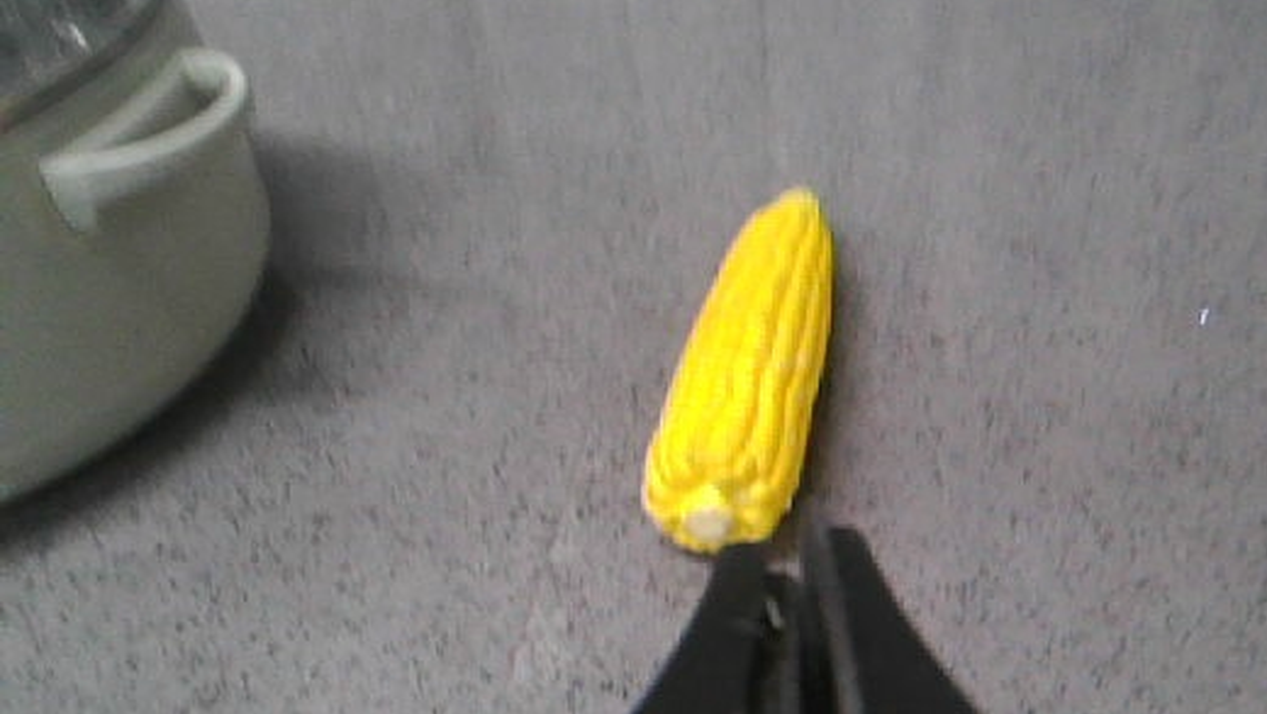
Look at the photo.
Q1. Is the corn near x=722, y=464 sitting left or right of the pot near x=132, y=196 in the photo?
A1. Right

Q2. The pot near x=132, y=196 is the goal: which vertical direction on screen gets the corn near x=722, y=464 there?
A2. Up

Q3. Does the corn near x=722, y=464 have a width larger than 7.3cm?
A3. Nope

